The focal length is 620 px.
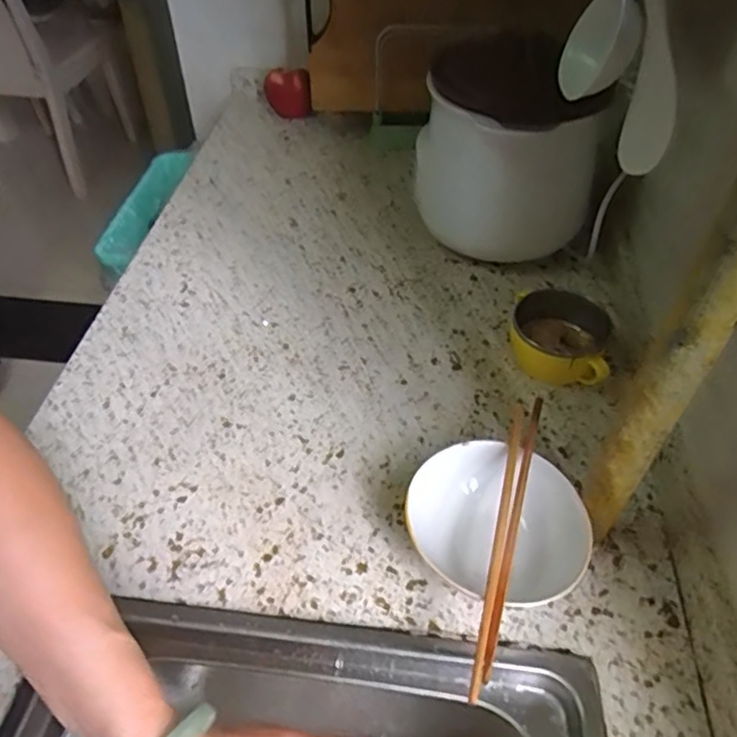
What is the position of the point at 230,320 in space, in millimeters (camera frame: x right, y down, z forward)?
(-155, -53, 694)

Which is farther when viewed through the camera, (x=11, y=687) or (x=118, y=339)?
(x=118, y=339)

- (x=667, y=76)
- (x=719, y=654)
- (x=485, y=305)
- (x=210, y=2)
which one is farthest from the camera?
(x=210, y=2)

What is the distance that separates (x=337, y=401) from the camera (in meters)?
0.614

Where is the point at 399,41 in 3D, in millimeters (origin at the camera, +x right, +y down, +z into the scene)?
(41, -434, 827)

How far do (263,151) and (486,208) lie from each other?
417 millimetres

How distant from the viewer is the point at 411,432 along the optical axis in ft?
1.933

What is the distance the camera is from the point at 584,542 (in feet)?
1.503

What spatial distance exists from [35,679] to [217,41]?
97.8 centimetres

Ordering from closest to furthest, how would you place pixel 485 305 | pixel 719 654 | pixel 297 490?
pixel 719 654 → pixel 297 490 → pixel 485 305

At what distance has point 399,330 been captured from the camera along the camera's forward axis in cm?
68.5

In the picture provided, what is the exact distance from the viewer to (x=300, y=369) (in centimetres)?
64.4

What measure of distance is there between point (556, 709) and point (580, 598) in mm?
82

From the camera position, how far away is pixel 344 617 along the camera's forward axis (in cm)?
47.0

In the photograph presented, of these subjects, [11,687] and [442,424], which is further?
[442,424]

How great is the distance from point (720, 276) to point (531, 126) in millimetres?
375

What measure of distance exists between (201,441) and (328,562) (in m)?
0.171

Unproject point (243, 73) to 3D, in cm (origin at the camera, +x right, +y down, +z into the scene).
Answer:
(-21.1, -49.7, 104.6)

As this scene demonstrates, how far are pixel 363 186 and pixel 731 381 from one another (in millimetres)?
546

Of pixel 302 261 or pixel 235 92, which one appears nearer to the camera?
pixel 302 261

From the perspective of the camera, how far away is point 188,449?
57.3 centimetres

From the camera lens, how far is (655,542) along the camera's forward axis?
51.2 cm

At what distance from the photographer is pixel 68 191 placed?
215.8 cm
